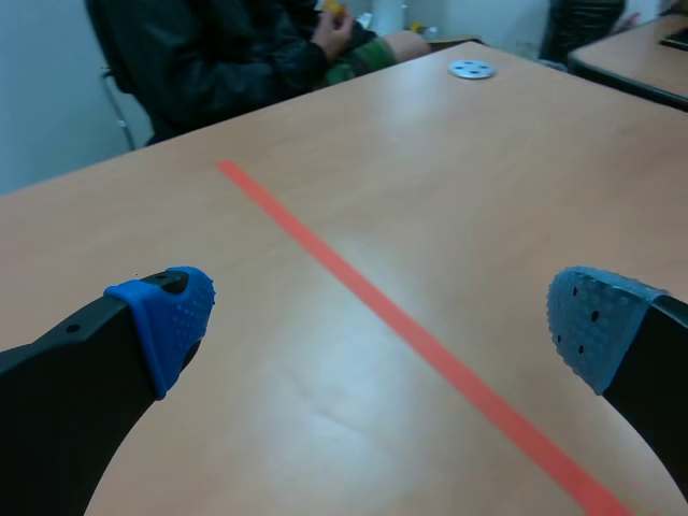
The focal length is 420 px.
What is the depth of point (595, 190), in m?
0.447
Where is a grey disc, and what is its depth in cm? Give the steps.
Pixel: (469, 69)
Edges: (449, 69), (495, 69)
Size in the image = 495 − 449 = 46 px
Real size ≈ 7.5 cm
Depth = focal length × real size / size in the image = 420 × 7.5 / 46 = 68.5 cm
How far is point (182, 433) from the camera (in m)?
0.278
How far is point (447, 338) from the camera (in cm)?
32.6
